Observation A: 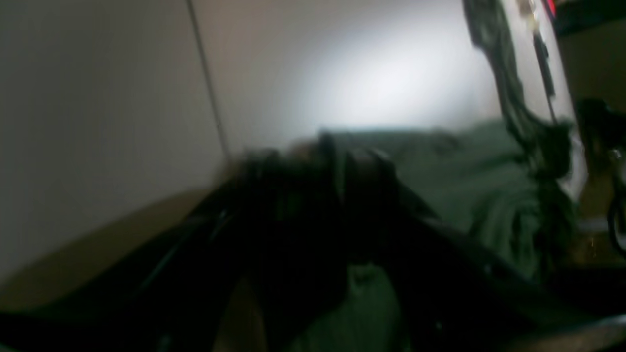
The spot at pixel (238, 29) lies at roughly 13.4 cm from the camera.
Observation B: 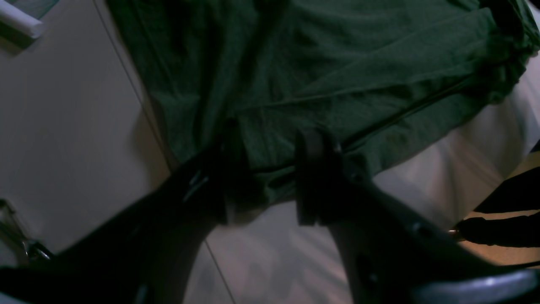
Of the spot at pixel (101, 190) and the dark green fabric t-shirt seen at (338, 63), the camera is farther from the dark green fabric t-shirt seen at (338, 63).
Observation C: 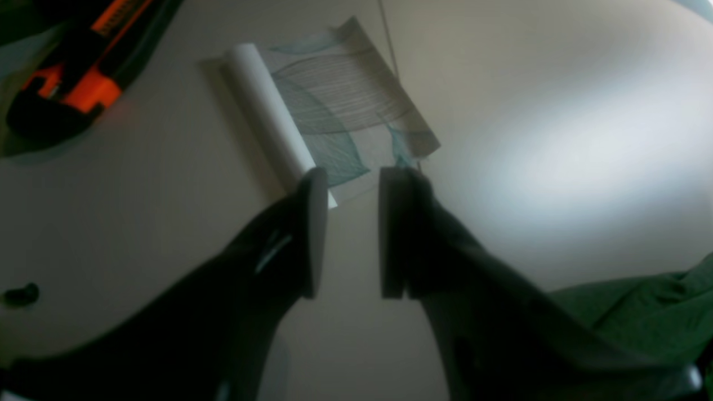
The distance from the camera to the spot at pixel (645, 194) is 25.8 cm.
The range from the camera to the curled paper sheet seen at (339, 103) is 21.3 cm.
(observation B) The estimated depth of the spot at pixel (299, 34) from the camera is 22.3 cm.
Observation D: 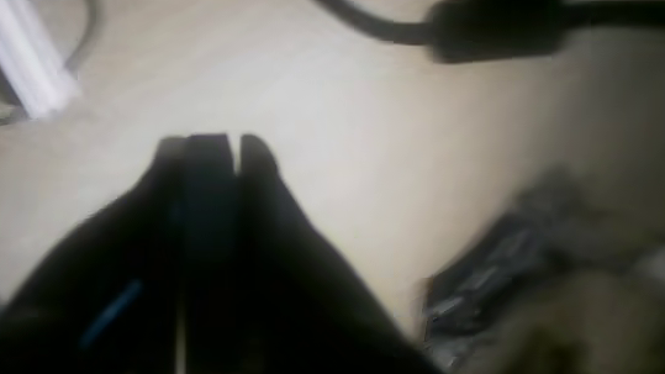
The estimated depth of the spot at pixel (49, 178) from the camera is 82.2 cm.
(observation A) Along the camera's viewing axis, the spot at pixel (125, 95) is 10.3 cm out.
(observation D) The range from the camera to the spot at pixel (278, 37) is 103.3 cm.
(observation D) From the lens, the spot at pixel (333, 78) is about 114.1 cm away.
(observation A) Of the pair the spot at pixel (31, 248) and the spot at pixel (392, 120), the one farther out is the spot at pixel (392, 120).
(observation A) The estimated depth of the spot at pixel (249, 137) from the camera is 13.1 cm.
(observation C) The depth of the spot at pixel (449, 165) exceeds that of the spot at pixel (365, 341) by 4.2 cm.
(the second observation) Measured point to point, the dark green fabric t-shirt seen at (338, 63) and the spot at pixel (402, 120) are 8.9 cm apart.
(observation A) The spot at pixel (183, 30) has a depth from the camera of 11.8 cm.
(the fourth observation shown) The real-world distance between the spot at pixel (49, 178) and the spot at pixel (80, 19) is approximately 20.6 cm.
